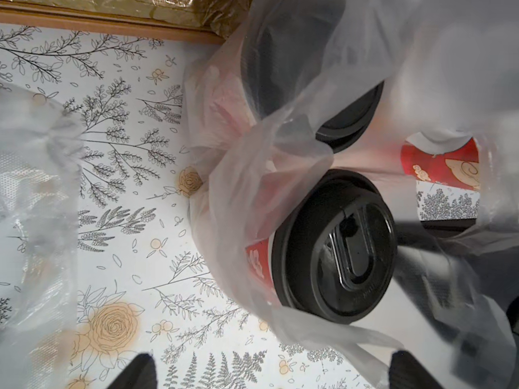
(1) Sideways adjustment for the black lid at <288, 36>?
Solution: 0.4 inches right.
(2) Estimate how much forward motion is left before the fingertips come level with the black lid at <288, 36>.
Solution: Roughly 4.1 inches.
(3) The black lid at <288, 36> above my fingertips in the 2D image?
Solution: Yes.
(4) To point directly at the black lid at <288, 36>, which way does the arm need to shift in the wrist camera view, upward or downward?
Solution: Up.
